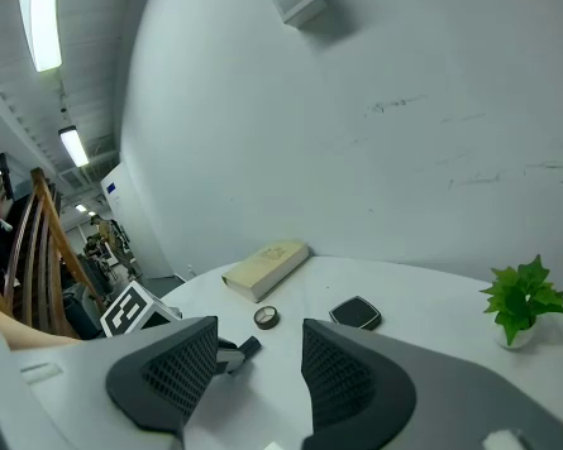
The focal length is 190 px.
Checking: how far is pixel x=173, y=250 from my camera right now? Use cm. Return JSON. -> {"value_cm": 199.5}
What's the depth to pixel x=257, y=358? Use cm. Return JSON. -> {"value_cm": 28.0}
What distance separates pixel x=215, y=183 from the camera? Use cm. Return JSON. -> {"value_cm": 77.2}
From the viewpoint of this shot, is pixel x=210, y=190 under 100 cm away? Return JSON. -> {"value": true}
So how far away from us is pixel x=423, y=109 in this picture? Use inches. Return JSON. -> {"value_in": 10.1}
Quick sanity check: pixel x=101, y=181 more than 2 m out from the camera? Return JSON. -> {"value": true}
